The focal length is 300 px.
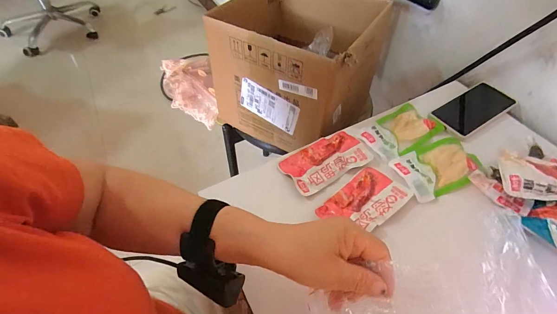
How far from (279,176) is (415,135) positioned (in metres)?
0.240

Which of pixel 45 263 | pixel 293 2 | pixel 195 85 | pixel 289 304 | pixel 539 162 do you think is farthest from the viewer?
pixel 195 85

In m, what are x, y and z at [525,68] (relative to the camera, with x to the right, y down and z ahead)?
(0.420, -0.150, 0.515)

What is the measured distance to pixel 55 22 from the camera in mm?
1593

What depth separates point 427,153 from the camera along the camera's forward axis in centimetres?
46.7

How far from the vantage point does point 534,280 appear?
210 millimetres

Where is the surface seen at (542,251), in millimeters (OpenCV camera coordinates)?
(321, 114, 368)

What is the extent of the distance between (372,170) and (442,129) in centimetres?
16.0

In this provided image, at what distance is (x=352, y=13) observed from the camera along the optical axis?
2.249 ft

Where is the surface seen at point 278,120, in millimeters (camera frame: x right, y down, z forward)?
(0, -70, 585)

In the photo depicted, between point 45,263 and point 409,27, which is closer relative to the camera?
point 45,263

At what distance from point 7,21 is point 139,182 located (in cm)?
175.1

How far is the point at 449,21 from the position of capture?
0.613 m

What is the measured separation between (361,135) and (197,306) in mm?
360

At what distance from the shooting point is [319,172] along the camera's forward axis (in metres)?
0.448

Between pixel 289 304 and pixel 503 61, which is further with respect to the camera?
pixel 503 61

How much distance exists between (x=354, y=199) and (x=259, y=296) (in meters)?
0.177

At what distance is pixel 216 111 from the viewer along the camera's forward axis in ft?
2.438

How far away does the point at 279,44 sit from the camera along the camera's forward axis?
46.7 centimetres

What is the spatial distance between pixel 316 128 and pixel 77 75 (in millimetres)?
1772

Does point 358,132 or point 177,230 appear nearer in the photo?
point 177,230

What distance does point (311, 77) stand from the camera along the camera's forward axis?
0.479 m

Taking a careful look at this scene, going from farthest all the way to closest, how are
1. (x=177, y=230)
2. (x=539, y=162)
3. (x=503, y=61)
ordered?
(x=503, y=61)
(x=539, y=162)
(x=177, y=230)
